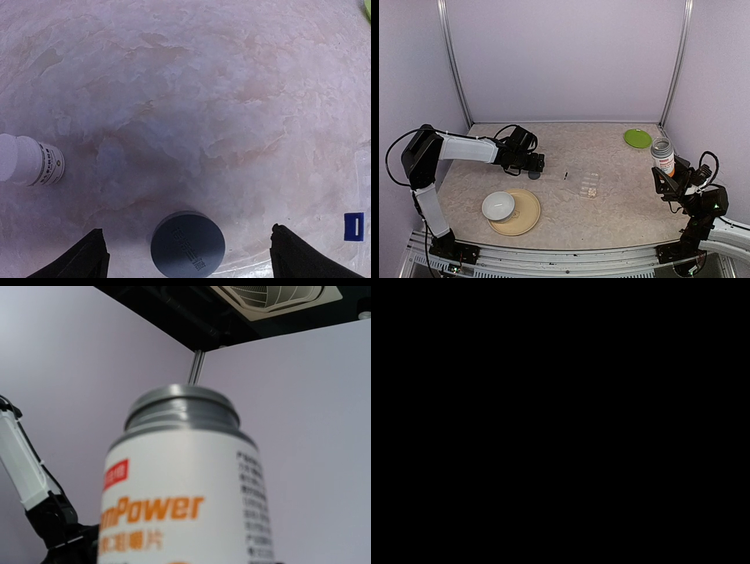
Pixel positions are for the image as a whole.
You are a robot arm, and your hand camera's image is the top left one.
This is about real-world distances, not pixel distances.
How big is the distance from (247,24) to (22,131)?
0.251 m

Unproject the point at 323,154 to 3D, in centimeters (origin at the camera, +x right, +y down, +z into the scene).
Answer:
(13.3, 1.4, 16.8)

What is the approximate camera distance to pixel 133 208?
0.472 ft

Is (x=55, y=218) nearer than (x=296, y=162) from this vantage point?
Yes

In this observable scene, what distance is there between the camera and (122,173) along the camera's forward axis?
0.148m

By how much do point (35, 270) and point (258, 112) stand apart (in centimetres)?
24.6

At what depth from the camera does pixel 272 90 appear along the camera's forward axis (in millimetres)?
177

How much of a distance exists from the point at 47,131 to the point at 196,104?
13.1cm

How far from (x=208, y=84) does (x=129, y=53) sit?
3.06 inches

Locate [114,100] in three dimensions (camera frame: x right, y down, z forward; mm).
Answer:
(-59, -32, 160)

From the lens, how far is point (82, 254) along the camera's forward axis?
69 millimetres

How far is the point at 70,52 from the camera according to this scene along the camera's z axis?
166 mm

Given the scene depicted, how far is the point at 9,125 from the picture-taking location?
0.475ft

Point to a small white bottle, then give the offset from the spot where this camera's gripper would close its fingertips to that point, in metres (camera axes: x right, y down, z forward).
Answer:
[29,166], offset (-0.096, -0.034, 0.003)

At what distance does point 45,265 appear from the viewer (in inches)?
4.85

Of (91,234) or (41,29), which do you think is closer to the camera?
(91,234)

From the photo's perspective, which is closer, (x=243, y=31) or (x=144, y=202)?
(x=144, y=202)

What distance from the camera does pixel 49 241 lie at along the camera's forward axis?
129 millimetres
